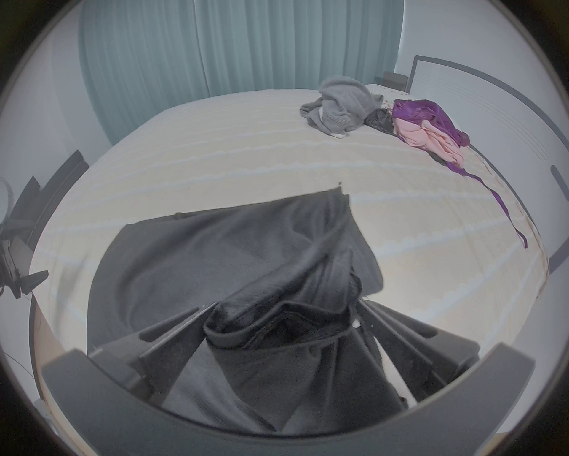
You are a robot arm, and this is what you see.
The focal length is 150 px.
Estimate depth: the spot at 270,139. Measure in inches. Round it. roughly 11 in
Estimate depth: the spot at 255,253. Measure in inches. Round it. roughly 5 in
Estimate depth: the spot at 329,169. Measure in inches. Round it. roughly 9 in
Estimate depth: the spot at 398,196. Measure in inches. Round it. roughly 7 in
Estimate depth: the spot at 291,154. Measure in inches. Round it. roughly 10 in
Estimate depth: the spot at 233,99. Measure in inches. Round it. roughly 26 in
